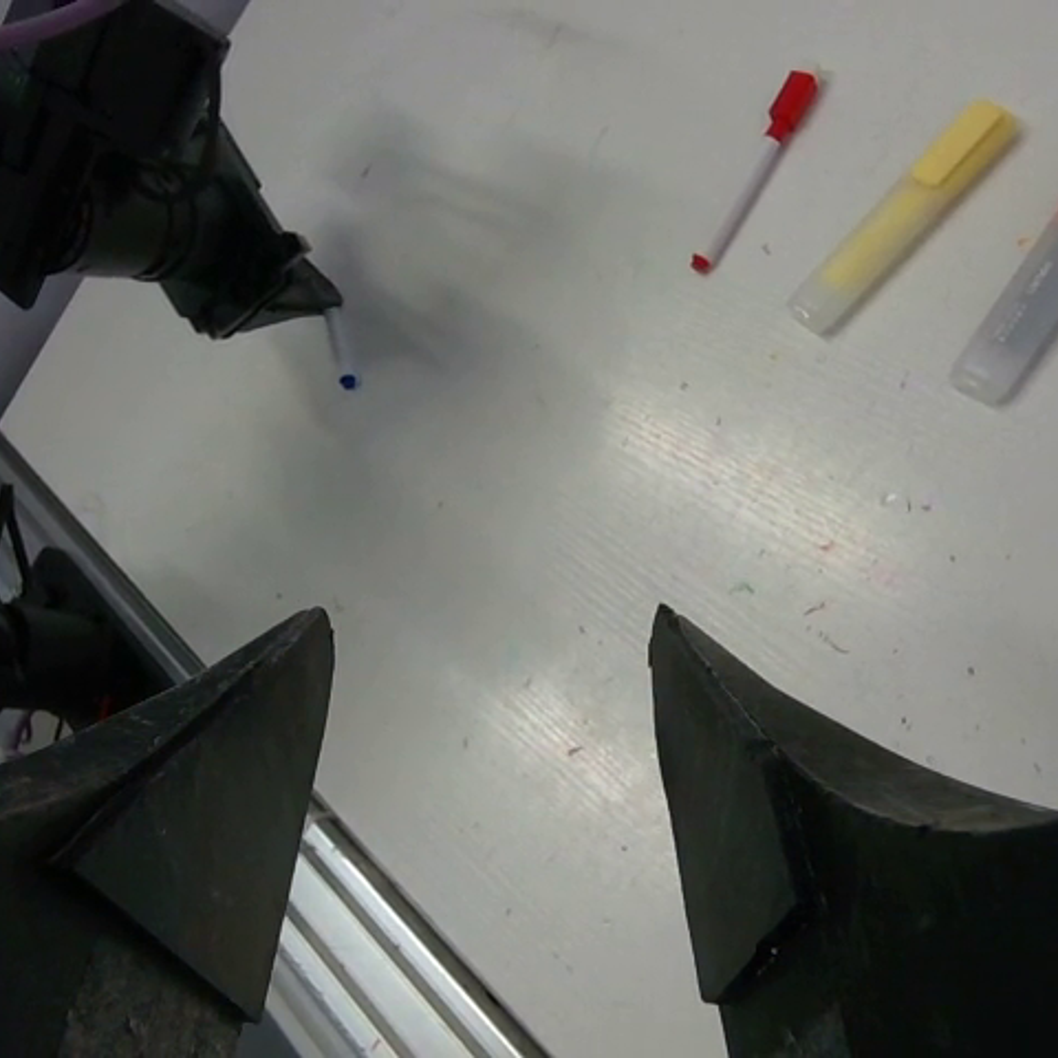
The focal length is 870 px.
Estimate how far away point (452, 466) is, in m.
0.473
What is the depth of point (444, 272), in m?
0.508
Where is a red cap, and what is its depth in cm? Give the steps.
Pixel: (792, 104)
Edge pixels: (771, 138), (810, 74)
Size in pixels = √((810 - 771)² + (138 - 74)²) = 75 px
Physical size ≈ 3.4 cm
Distance = focal length × physical size / size in pixels = 870 × 3.4 / 75 = 39.4 cm
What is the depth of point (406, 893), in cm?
42.6
